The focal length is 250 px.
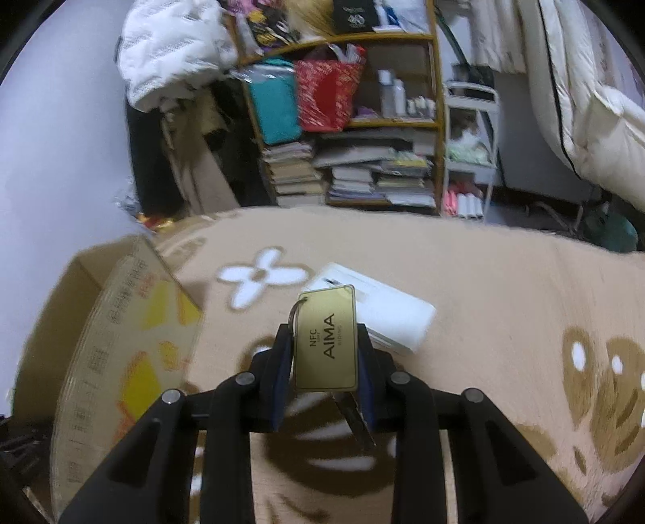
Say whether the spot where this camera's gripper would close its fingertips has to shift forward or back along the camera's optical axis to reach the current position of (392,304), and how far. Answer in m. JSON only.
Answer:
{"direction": "forward", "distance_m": 0.067}

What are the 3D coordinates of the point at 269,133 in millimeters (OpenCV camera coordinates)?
(-192, -483, 791)

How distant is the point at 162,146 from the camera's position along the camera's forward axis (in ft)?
2.29

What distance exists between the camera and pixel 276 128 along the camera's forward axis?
2.528 feet

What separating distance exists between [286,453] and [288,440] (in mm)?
10

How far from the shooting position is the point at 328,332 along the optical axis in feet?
0.35

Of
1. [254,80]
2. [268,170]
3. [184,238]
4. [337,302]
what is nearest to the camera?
[337,302]

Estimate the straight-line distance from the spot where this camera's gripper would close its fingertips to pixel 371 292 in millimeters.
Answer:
90

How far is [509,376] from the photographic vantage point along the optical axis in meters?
0.14

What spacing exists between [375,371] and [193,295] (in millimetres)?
244

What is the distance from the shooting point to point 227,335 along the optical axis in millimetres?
211

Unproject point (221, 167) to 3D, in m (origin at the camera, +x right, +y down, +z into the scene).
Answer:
(-0.407, -0.399, 0.881)

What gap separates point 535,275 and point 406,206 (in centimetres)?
79.0

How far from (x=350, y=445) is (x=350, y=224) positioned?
250mm

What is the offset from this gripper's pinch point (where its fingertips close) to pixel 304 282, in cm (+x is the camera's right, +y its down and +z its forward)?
(-1.9, -2.2, 11.5)

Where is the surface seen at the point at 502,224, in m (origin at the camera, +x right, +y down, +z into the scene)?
(0.797, -0.190, 0.879)

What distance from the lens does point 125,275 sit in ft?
0.44

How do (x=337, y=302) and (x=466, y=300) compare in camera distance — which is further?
(x=466, y=300)

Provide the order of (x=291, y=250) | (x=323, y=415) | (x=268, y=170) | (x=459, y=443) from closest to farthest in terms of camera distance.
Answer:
1. (x=459, y=443)
2. (x=323, y=415)
3. (x=291, y=250)
4. (x=268, y=170)

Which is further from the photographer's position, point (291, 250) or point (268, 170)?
point (268, 170)

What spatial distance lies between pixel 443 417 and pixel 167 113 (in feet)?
3.35

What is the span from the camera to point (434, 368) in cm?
16.3

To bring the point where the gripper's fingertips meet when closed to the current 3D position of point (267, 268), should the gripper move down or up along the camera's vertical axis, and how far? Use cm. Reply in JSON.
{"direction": "up", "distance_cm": 3.6}

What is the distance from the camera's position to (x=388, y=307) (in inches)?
7.68

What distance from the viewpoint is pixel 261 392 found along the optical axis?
7.1 centimetres

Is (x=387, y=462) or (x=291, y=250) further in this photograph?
(x=291, y=250)

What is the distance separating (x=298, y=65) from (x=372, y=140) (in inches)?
15.88
